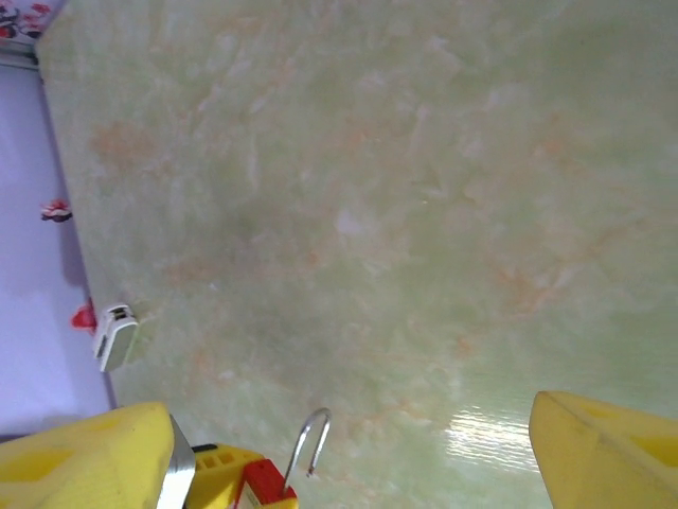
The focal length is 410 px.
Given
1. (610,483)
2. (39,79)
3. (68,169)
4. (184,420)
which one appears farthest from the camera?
(39,79)

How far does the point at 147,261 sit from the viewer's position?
45.9 cm

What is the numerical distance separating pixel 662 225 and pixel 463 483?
18.5 centimetres

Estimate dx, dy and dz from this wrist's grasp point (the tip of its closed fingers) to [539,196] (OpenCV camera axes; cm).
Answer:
(9.5, -6.5, 10.8)

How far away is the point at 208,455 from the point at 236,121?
0.807 ft

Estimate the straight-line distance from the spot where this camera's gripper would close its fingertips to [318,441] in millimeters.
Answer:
267

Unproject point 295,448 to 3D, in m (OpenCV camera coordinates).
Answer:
(-0.040, 0.166, 0.354)

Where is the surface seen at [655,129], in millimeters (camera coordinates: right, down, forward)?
(130, -52, 169)

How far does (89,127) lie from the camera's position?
494mm

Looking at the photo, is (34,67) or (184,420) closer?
(184,420)

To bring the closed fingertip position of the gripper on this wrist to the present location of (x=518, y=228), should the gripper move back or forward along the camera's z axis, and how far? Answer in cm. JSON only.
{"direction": "forward", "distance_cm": 11.6}

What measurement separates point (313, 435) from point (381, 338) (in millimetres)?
121

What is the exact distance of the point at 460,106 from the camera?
217mm

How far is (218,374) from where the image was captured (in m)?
0.41

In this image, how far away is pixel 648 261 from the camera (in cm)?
17.8

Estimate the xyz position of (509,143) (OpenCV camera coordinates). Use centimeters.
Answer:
(8.3, -5.6, 20.5)

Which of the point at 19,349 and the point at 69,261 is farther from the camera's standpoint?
the point at 69,261

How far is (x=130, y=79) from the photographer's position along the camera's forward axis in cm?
41.6

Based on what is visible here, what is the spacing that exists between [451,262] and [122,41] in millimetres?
403

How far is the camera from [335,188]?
0.912ft

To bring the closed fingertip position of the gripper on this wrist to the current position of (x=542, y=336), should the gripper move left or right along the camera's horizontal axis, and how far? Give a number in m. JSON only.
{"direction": "right", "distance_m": 0.102}

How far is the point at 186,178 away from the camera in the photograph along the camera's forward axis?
15.10 inches

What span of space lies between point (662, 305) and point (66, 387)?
2.470ft

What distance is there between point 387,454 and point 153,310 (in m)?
0.32

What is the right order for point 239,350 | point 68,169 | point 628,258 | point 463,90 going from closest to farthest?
point 628,258
point 463,90
point 239,350
point 68,169

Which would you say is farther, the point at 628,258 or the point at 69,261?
the point at 69,261

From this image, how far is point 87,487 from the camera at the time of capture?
66mm
